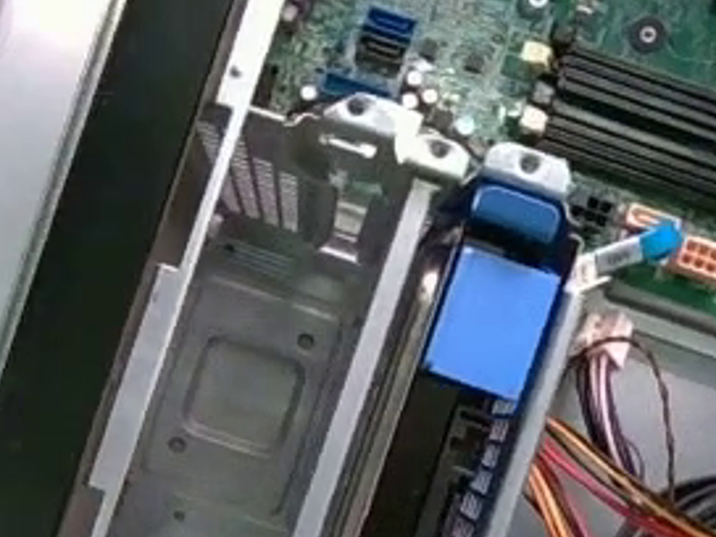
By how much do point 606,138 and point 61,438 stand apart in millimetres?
228

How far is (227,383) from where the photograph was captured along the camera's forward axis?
1.176 feet

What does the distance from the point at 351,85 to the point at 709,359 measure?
0.503ft

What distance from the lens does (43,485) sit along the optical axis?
0.185 metres

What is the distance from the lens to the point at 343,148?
0.747 ft

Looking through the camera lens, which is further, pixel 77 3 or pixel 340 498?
pixel 77 3

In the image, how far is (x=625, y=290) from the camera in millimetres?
365

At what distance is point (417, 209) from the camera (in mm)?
215

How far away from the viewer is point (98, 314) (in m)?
0.190

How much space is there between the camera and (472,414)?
0.212 m

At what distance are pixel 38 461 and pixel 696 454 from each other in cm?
25.1

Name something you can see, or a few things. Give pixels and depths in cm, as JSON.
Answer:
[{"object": "motherboard", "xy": [714, 17], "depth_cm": 36.9}]

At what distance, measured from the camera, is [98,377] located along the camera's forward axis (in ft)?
0.619

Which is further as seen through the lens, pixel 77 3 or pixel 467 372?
pixel 77 3

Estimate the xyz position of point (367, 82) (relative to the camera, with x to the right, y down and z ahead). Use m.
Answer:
(0.002, -0.060, 0.354)

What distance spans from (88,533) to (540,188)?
0.111 metres

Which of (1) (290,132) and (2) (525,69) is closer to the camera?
(1) (290,132)

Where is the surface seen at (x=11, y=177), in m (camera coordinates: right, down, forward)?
(-0.122, -0.032, 0.368)
